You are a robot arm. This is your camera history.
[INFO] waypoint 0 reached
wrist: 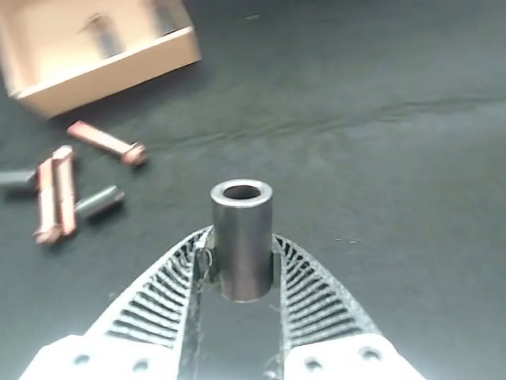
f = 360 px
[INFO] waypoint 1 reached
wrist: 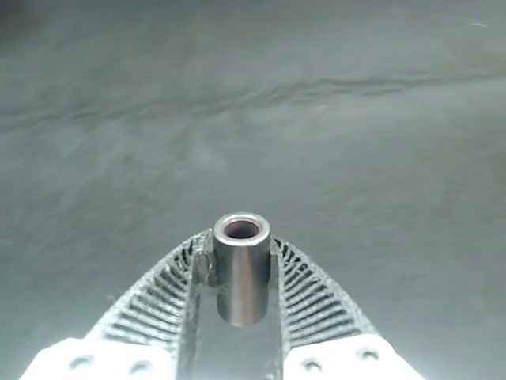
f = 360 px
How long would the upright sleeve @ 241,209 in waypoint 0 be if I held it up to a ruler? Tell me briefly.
Estimated 4.4cm.
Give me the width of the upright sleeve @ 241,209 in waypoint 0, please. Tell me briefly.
Close to 2.0cm.
